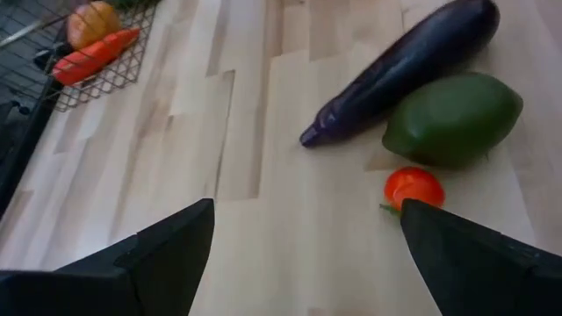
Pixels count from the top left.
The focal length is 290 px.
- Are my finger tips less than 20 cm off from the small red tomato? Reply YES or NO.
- YES
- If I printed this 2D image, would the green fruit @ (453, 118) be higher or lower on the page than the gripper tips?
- higher
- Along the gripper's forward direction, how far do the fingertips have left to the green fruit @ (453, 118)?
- 5.7 cm
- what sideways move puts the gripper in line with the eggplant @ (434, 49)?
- right by 9.1 cm
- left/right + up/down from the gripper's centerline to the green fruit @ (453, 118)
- right by 8.3 cm; up by 2.4 cm
